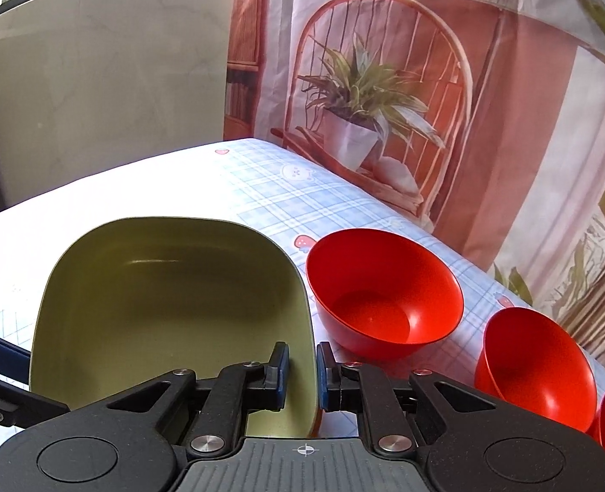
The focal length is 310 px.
- depth at the spot at pixel x=475, y=403: 6.7 cm
- camera depth of the spot at pixel x=113, y=404: 6.1 cm
- farther of the spot at pixel x=555, y=361 and the spot at pixel x=109, y=146: the spot at pixel x=109, y=146
- camera proximity the spot at pixel x=79, y=77 vs the spot at pixel x=334, y=429: the spot at pixel x=334, y=429
- distance from camera to the spot at pixel x=400, y=327: 25.1 cm
- real distance the spot at pixel x=555, y=361 to the spot at pixel x=79, y=77: 134.6 cm
- 3D distance between the spot at pixel x=113, y=404 and the spot at pixel x=475, y=403: 9.3 cm
